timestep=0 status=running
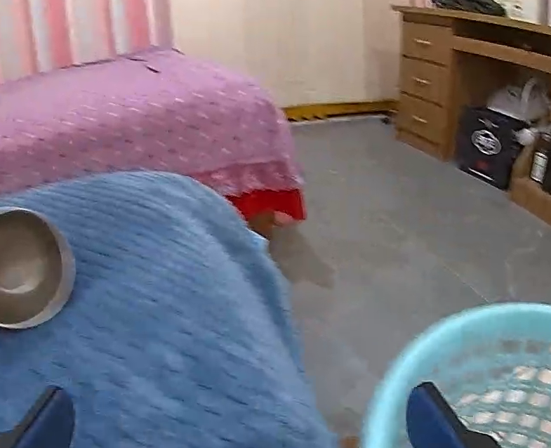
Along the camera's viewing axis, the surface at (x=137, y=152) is 0.95 meters out.
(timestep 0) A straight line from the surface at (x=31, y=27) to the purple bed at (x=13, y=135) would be 1.98 meters long.
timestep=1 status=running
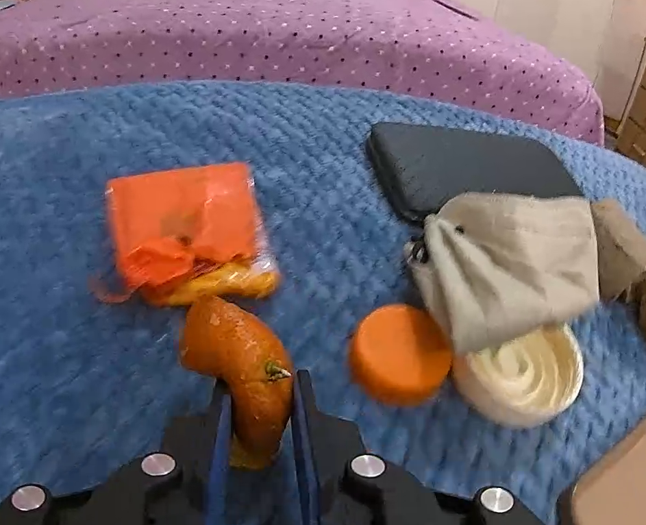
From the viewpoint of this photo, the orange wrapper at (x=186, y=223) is 0.17 meters away.
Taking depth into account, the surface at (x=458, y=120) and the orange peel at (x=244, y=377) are 0.27 meters apart.
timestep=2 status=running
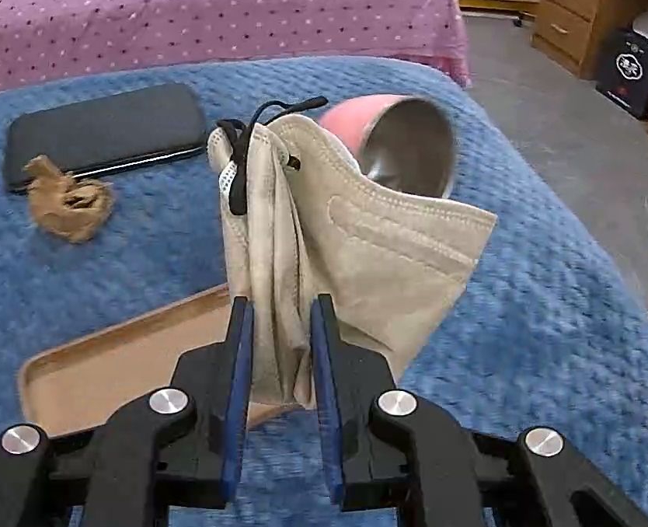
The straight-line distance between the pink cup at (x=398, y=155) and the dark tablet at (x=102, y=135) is 0.21 meters.
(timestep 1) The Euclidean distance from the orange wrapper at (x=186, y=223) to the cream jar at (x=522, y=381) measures 0.15 meters.
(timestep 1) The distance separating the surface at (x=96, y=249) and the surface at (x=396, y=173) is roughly 0.16 meters.
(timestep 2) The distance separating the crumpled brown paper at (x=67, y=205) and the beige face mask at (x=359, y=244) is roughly 0.20 meters.
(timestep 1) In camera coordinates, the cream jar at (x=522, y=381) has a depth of 0.15 meters.
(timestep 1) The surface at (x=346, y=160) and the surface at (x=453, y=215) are 0.09 meters apart.
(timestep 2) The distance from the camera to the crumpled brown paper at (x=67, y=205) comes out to 0.24 meters.
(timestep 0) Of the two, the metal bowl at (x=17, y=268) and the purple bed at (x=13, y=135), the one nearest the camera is the metal bowl.
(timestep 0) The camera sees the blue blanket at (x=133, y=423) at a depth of 0.19 meters.
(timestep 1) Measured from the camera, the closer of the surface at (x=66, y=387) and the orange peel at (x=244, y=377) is the orange peel at (x=244, y=377).
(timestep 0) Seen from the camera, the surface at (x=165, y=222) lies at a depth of 0.36 meters.
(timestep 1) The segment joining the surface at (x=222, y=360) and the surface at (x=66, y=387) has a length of 0.07 meters.
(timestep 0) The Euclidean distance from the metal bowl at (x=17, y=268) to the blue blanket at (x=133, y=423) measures 0.17 meters.
